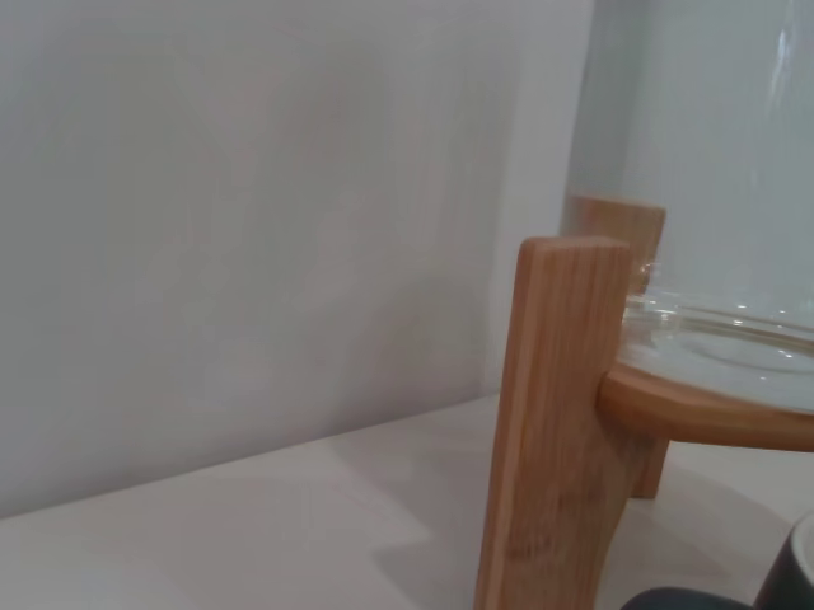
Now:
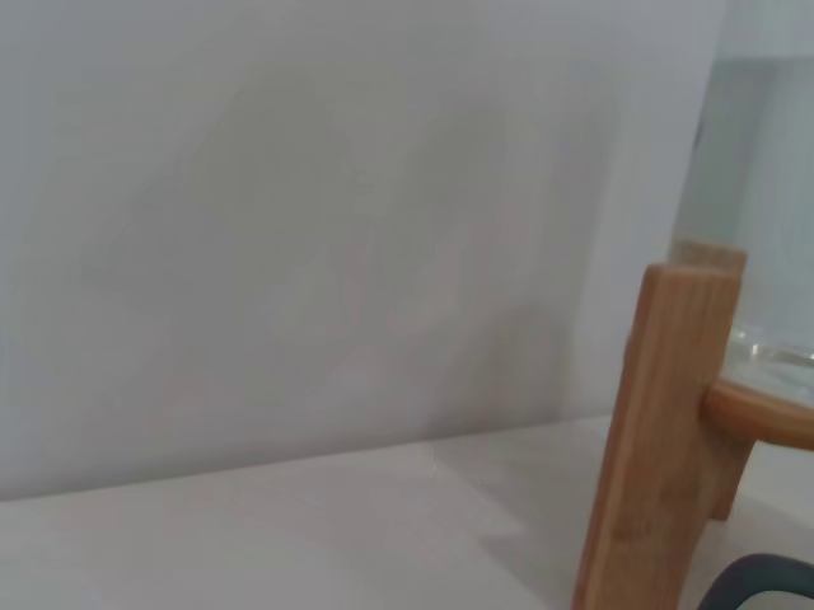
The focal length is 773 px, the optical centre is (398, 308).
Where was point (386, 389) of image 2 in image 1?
[275, 385]
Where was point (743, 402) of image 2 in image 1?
[642, 392]
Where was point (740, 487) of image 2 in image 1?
[670, 455]
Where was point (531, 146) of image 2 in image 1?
[417, 100]
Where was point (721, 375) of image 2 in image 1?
[618, 361]
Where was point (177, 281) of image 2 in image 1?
out of view
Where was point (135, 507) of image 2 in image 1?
out of view
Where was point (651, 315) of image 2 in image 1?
[528, 301]
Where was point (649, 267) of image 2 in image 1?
[524, 243]
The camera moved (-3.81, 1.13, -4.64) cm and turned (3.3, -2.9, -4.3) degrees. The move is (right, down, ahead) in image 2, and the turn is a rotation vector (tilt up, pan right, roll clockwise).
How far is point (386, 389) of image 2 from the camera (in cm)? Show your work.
Match in image 1: (275, 385)
Lens distortion: small
Without the rotation = (275, 385) rotated by (-3.3, 2.9, 4.3) degrees = (307, 422)
Shift in x = 307 - 386 = -79 px
Pixels from centre = 307 - 398 = -91 px
Depth = (focal length * move right - pixels from centre * move ahead) / shift = (773 * (-3.81) - (-91) * (-4.64)) / (-79) = (-2945.13 - 422.24) / (-79) = -3367.37 / (-79) = 42.6 cm
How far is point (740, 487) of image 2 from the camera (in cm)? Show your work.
Match in image 1: (670, 455)
Lens distortion: small
Without the rotation = (670, 455) rotated by (-3.3, 2.9, 4.3) degrees = (705, 527)
Shift in y = 527 - 487 = 40 px
Pixels from centre = 527 - 308 = 219 px
Depth = (focal length * move down - pixels from centre * move ahead) / shift = (773 * 1.13 - 219 * (-4.64)) / 40 = (873.49 - (-1016.16)) / 40 = 1889.65 / 40 = 47.2 cm
